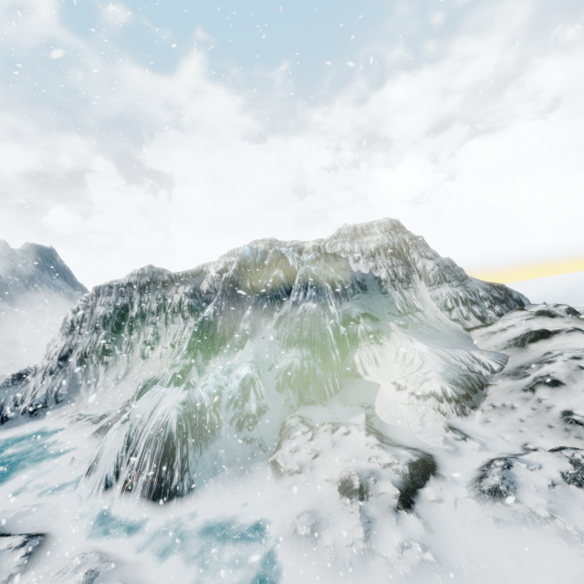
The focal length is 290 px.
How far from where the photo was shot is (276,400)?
24.5 ft

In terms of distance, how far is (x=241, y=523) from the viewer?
4.70 metres

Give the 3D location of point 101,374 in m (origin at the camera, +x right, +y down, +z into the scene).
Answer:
(-7.72, 3.35, 11.84)

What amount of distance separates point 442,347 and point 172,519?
776 centimetres

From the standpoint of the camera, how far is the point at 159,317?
535 inches

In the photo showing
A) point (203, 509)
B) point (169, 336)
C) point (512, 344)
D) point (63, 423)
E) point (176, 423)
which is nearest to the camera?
point (203, 509)

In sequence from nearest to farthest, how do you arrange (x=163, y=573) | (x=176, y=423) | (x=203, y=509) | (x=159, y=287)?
(x=163, y=573) → (x=203, y=509) → (x=176, y=423) → (x=159, y=287)

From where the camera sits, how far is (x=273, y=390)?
7766 millimetres

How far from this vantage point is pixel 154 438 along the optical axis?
5.75m

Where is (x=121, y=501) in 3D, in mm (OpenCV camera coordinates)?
(-3137, 3860, 5383)

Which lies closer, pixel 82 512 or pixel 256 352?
pixel 82 512

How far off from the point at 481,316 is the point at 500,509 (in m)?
7.87

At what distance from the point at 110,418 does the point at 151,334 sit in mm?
4617

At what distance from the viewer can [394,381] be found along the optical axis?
755 cm

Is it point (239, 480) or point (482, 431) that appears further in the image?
point (482, 431)

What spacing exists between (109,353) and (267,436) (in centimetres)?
953

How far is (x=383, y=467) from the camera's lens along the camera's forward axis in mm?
4758

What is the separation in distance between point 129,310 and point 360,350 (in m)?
10.9

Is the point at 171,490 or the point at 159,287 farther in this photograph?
the point at 159,287

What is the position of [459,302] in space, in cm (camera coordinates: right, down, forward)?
(620, 39, 1080)

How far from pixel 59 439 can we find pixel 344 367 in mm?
8577

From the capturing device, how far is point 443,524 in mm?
3939

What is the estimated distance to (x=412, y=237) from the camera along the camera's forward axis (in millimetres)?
13500
